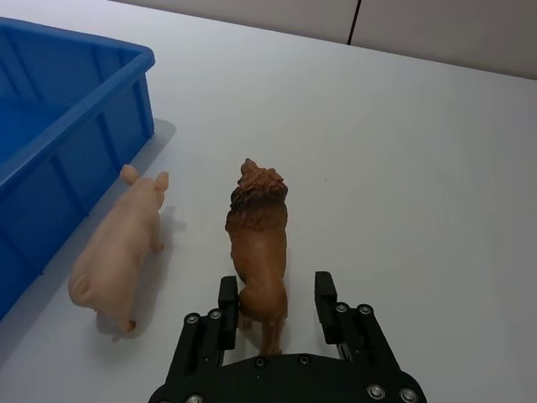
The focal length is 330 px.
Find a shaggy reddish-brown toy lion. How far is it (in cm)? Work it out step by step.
Pixel: (257, 226)
Opposite edges: (231, 256), (285, 256)
Size in the image = 285 - 231 = 54 px
Physical size ≈ 2.8 cm
Depth = focal length * physical size / size in the image = 330 * 2.8 / 54 = 17.1 cm
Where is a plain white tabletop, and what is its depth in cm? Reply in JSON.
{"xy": [402, 167], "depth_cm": 28.9}
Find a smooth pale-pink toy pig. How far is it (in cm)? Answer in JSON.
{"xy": [118, 253], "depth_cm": 15.5}
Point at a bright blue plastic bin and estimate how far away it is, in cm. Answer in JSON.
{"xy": [75, 133], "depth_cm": 18.9}
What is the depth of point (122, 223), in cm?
16.6
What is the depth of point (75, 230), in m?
0.218
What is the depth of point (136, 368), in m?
0.165
